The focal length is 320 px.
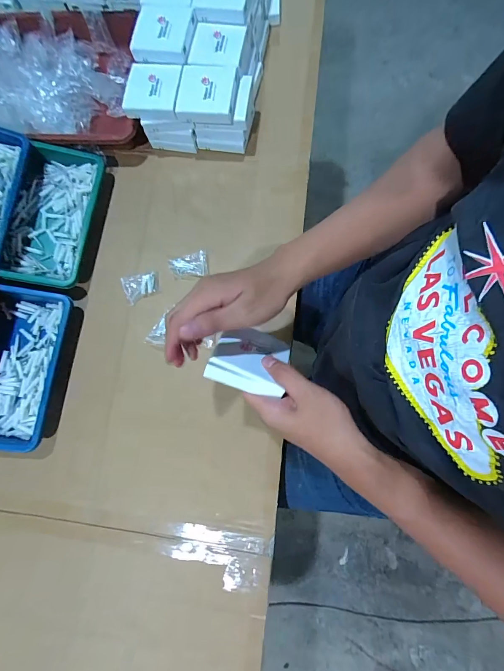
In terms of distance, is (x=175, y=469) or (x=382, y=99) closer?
(x=175, y=469)

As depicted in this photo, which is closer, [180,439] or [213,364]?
[213,364]

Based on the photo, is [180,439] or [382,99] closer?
[180,439]

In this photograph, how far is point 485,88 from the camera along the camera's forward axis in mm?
304

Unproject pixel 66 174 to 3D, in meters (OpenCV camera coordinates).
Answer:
(-0.311, -0.271, 0.542)

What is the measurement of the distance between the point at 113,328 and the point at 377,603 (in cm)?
119.4

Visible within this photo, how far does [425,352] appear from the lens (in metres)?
0.28

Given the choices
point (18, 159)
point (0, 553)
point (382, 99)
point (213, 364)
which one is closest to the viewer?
point (213, 364)

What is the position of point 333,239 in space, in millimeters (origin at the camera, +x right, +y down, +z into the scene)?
(85, -100, 334)

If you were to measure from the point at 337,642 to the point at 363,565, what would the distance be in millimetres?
232

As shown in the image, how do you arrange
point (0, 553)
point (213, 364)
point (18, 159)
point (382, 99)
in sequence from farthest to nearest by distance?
point (382, 99), point (18, 159), point (0, 553), point (213, 364)

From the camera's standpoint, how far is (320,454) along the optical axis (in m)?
0.32

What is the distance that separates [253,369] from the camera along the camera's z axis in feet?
1.10

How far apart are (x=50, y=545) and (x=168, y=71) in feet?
2.36

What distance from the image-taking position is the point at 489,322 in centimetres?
22.7

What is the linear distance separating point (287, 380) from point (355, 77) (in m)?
1.63

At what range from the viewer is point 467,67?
1499 mm

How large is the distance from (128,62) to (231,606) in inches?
34.76

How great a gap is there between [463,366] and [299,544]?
107.9cm

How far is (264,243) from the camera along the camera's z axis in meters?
0.51

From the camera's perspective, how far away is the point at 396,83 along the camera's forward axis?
55.58 inches

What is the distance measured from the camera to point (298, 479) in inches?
18.30

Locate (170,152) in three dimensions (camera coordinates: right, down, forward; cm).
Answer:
(-14.2, -31.7, 55.9)
